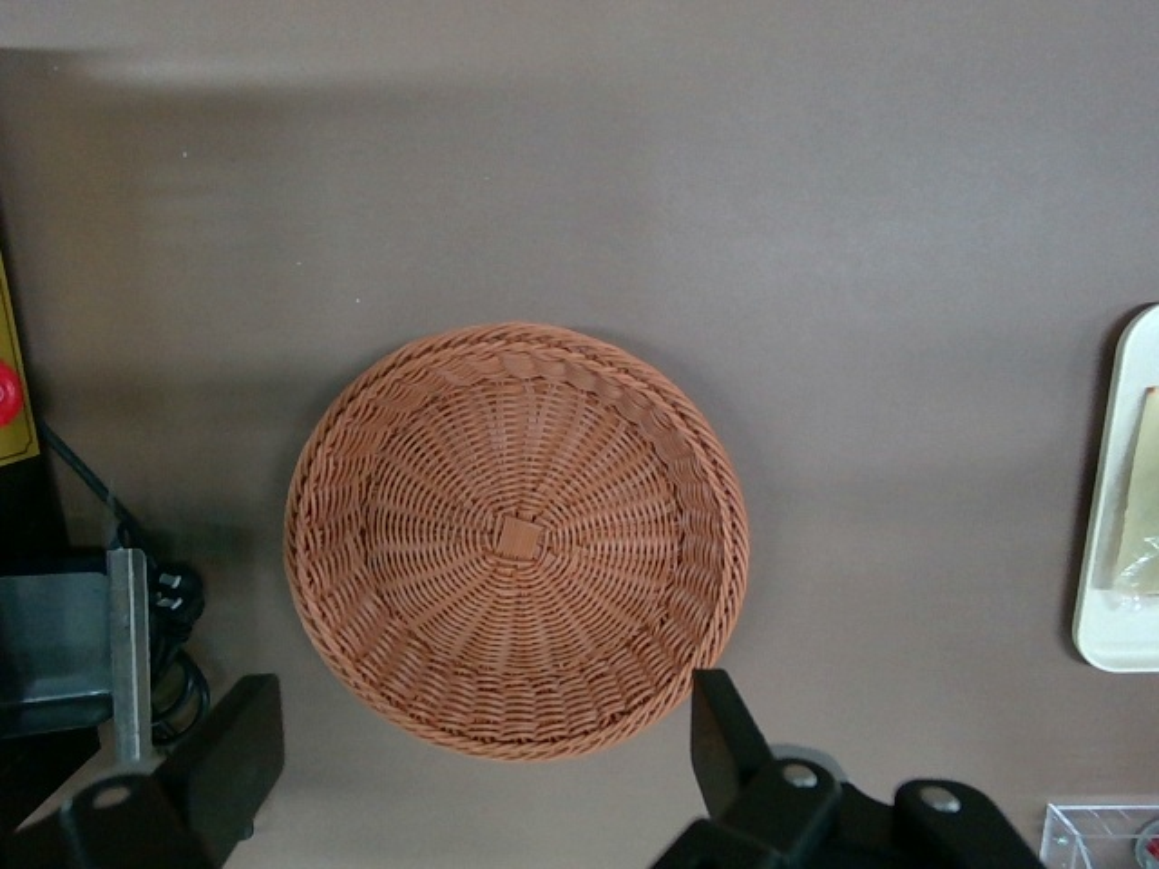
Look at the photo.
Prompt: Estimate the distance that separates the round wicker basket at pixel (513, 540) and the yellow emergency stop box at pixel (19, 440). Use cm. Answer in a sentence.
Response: Measured point to point, the round wicker basket at pixel (513, 540) and the yellow emergency stop box at pixel (19, 440) are 32.6 cm apart.

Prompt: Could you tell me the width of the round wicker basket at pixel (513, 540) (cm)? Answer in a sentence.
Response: The width across the round wicker basket at pixel (513, 540) works out to 28.9 cm.

